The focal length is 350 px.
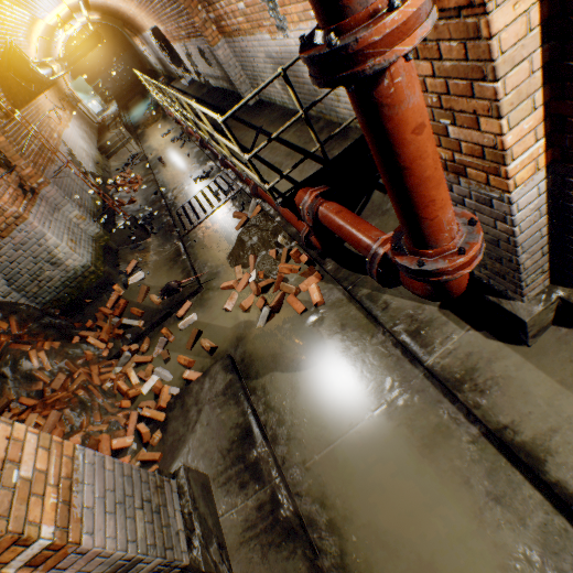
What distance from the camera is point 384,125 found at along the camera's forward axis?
118 centimetres

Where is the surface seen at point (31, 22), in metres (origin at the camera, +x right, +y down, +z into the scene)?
(-6.99, -7.24, 8.77)

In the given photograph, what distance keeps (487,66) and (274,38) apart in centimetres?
399

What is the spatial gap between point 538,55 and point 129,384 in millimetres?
5724

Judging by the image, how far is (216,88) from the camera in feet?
31.5

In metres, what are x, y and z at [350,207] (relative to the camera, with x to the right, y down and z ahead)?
(0.86, -1.09, 4.86)

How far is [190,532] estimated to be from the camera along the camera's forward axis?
2.91 meters

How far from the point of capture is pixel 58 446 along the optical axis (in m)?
2.38

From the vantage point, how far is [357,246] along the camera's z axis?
8.60 feet

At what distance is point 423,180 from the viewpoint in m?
1.35

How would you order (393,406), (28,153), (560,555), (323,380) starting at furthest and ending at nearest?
1. (28,153)
2. (323,380)
3. (393,406)
4. (560,555)

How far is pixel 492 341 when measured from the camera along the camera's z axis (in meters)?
3.11

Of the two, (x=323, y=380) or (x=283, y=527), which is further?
(x=323, y=380)

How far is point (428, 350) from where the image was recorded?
3352mm

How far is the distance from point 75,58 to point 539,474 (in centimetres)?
2074

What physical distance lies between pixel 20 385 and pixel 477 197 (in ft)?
20.1

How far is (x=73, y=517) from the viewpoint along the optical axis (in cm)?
216

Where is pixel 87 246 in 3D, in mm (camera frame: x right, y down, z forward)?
(-3965, -810, 6679)

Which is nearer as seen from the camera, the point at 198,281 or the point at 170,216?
the point at 198,281

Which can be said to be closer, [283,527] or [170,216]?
[283,527]

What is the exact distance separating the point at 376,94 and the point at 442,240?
739 mm

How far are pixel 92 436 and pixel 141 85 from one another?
27675 millimetres

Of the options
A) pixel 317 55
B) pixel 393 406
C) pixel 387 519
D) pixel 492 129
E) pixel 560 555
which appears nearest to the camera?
pixel 317 55
